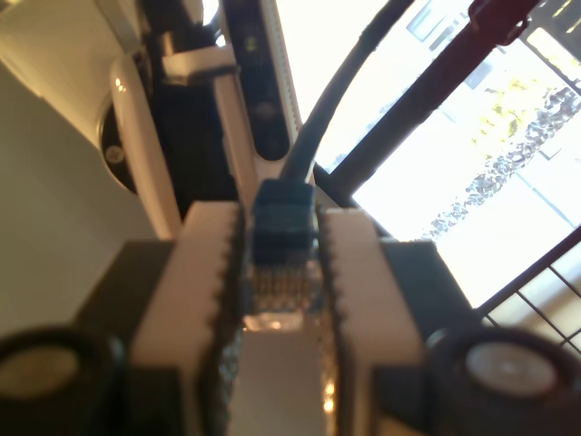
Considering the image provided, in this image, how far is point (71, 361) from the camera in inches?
2.64

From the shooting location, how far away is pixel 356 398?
70 millimetres

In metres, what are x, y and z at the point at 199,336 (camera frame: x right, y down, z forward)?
(-0.012, 0.016, 0.078)

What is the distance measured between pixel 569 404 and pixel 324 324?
36 mm

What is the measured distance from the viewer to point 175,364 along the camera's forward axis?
0.233ft

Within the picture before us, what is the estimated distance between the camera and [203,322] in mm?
79

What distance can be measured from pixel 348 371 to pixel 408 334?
11 mm

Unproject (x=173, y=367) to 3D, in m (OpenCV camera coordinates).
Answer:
(-0.015, 0.019, 0.070)

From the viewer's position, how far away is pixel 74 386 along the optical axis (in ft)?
0.207

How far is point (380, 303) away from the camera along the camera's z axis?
8.5 centimetres

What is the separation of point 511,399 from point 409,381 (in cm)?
1.2

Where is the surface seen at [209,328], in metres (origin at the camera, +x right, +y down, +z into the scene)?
(-0.011, 0.015, 0.078)

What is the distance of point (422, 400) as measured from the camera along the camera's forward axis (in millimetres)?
67

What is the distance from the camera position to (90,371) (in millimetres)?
65

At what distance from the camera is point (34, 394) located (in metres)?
0.062

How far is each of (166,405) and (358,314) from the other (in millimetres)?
30
